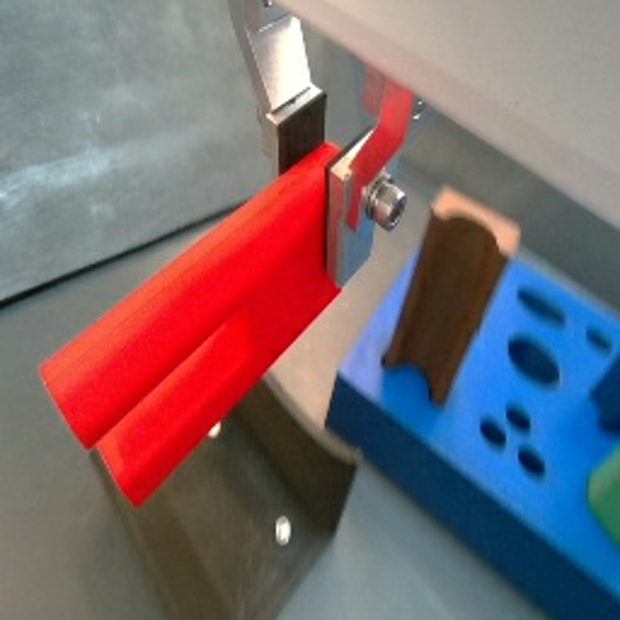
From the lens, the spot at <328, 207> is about 0.136 m away.
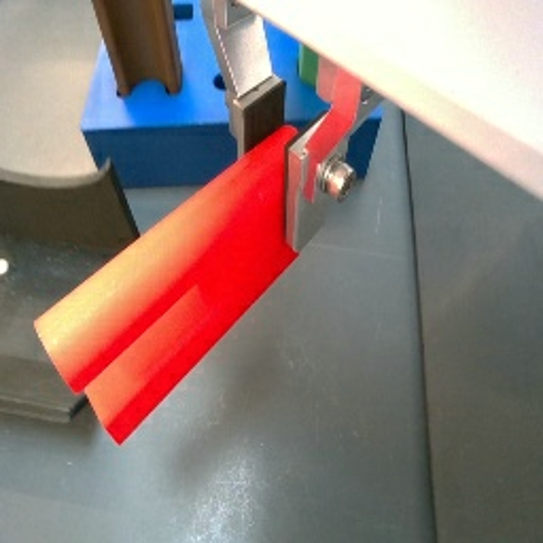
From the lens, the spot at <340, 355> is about 0.228 m away.
